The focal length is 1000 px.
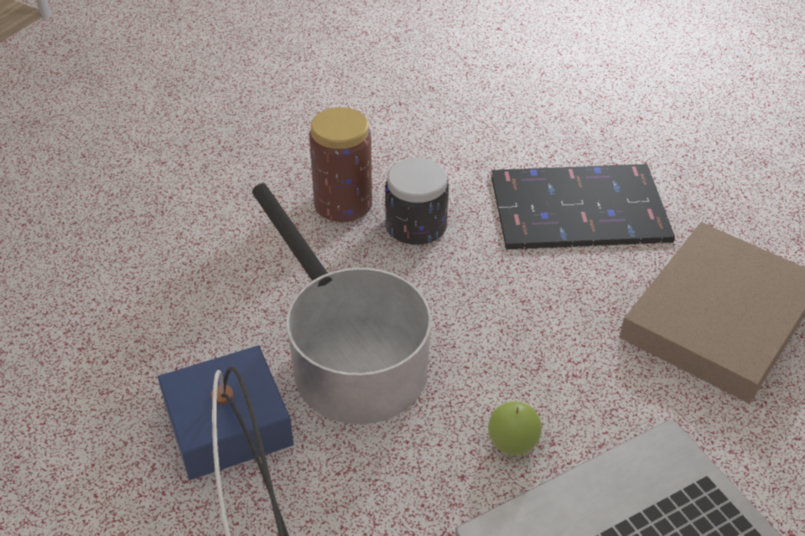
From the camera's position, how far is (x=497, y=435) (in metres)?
1.13

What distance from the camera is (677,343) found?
4.028 ft

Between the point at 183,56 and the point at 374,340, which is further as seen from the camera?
the point at 183,56

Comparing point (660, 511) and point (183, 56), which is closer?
point (660, 511)

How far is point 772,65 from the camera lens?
173.0 centimetres

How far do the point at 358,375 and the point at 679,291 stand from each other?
45.0 cm

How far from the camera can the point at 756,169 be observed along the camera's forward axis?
152.9cm

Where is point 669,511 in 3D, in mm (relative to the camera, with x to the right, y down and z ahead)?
(290, 265, 1091)

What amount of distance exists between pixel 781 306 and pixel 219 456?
71.9 centimetres

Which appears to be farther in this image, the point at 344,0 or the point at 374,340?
the point at 344,0

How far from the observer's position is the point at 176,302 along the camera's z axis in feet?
4.34

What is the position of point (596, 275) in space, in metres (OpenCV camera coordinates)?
(0.264, 0.011, 1.365)

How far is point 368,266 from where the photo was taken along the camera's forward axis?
54.11 inches

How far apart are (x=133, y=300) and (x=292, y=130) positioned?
1.356 feet

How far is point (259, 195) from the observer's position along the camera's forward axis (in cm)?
129.6

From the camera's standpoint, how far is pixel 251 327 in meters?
1.29

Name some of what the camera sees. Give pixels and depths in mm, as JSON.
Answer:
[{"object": "book", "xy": [579, 207], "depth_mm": 1448}]

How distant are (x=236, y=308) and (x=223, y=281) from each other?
0.05 meters
